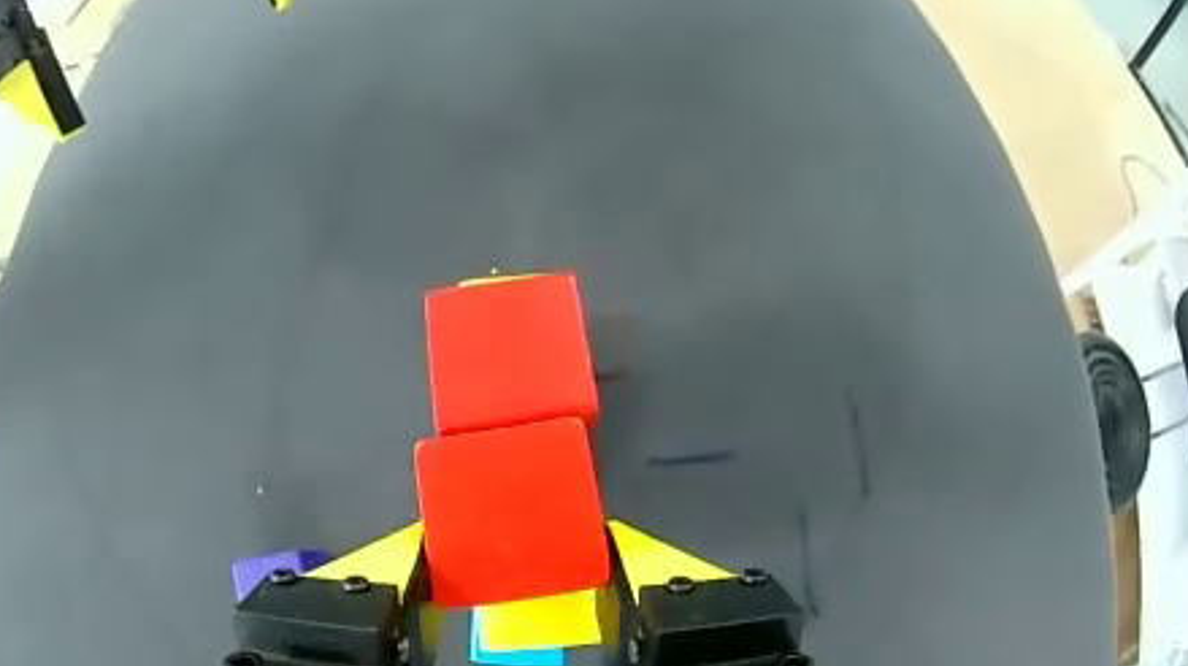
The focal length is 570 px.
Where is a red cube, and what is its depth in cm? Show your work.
Pixel: (512, 518)
Endpoints: (424, 526), (598, 500)
Size in the image = sqrt((598 - 424)^2 + (526 - 500)^2) = 176 px
True size ≈ 2.8 cm
Distance from the camera = focal length * true size / size in the image = 570 * 2.8 / 176 = 9.1 cm
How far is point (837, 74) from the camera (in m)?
0.29
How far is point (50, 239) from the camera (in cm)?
26.8
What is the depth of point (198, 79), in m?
0.31
